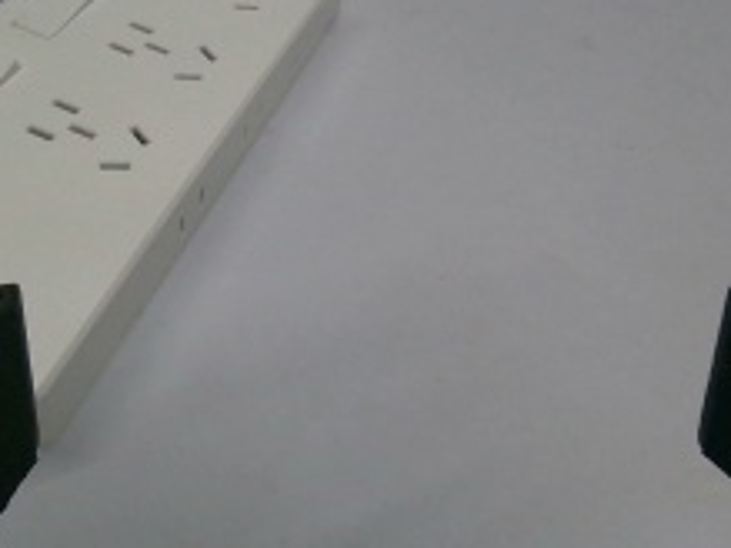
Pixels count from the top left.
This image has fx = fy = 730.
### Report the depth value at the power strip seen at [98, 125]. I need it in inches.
The power strip seen at [98, 125] lies at roughly 7.9 in from the camera.

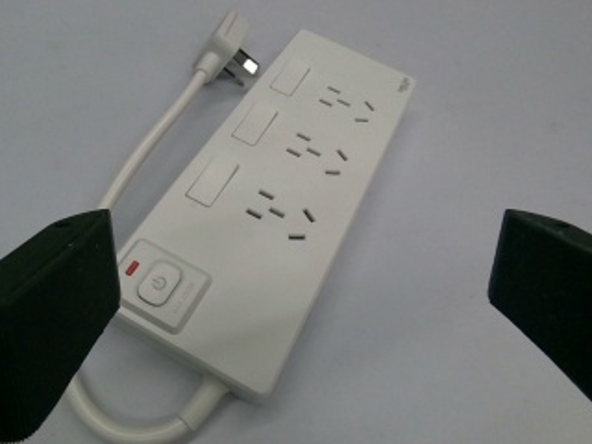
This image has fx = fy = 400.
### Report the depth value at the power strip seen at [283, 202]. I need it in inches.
The power strip seen at [283, 202] lies at roughly 7.8 in from the camera.

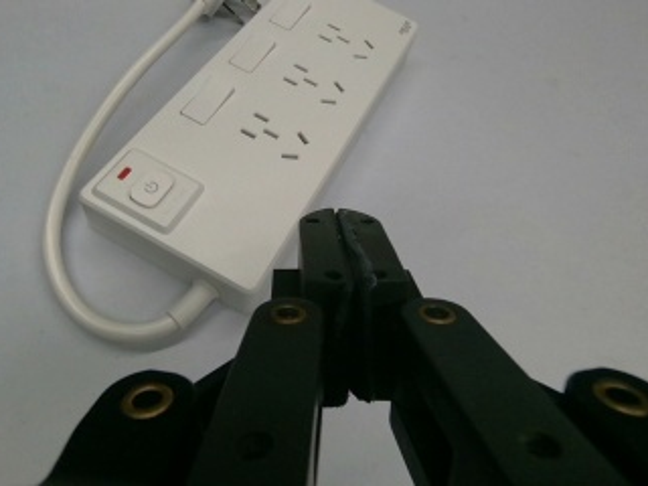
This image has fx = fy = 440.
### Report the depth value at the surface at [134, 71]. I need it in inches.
The surface at [134, 71] lies at roughly 8.3 in from the camera.

